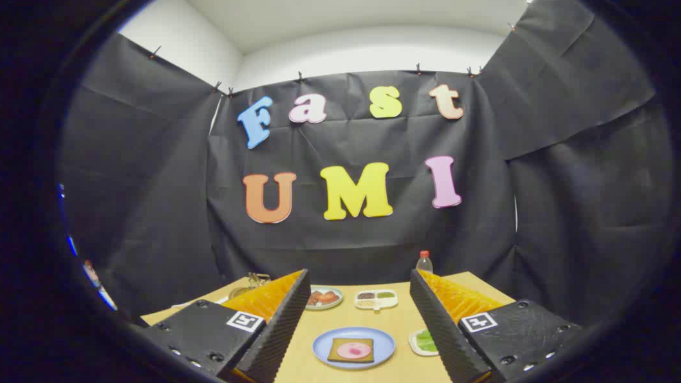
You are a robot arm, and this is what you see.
1. What depth does the camera see the divided white dish seen at 376,298 at? I need it in mm.
686 millimeters
2. Need the closer of point 338,194 and the pale wooden counter seen at 395,320 to the camera.
the pale wooden counter seen at 395,320
3. Next: point 366,138 or the red-capped bottle seen at 424,262, which is closer to the camera?
the red-capped bottle seen at 424,262
4. Say whether point 289,66 sits closer to the lens than point 362,78 does.
nope
5. Let me know the depth of point 422,44. I need it in mm.
1232 millimeters
6. Quick one: depth of point 323,284? I need it in mm.
996 millimeters
7. How much distance separates the camera from point 405,192? I need it in mm.
1032 millimeters
